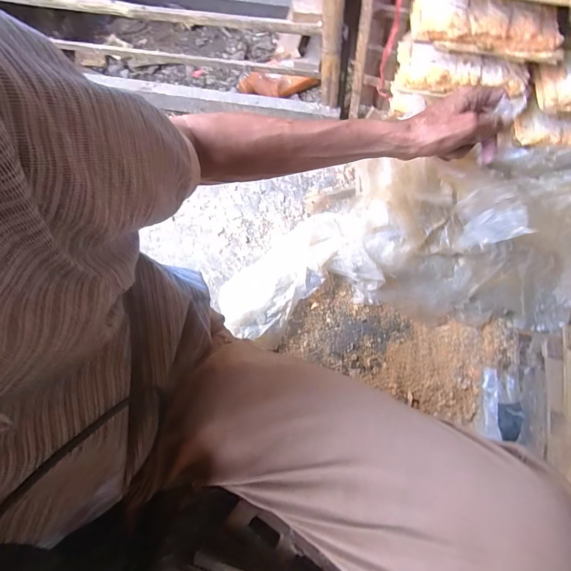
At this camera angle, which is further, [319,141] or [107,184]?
[319,141]

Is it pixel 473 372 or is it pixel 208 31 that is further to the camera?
pixel 208 31

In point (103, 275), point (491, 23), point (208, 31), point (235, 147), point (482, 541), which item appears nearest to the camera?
point (482, 541)

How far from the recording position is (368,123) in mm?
391

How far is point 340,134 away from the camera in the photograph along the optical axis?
1.305 ft

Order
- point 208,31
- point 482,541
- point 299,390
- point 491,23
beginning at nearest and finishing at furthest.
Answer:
1. point 482,541
2. point 299,390
3. point 491,23
4. point 208,31

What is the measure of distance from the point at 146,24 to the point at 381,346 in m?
1.02

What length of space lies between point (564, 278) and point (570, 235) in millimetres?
81

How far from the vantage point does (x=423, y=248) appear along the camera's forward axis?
2.198ft

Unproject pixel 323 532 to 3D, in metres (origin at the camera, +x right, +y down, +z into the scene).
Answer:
(0.028, 0.178, 0.261)

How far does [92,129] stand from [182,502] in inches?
24.51

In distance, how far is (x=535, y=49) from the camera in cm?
48.9

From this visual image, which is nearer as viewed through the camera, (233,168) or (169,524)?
(233,168)

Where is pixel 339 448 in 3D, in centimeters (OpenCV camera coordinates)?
(4.0, 11.7, 25.8)

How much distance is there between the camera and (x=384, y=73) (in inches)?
26.22

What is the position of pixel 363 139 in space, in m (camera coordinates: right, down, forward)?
(0.093, -0.173, 0.402)

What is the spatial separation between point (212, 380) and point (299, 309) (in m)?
0.38

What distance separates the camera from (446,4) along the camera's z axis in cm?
47.9

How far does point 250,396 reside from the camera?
0.33 metres

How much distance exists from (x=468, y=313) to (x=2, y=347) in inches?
27.42

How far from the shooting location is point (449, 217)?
66.8 cm

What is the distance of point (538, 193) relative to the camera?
24.01 inches

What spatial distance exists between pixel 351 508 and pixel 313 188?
674 mm
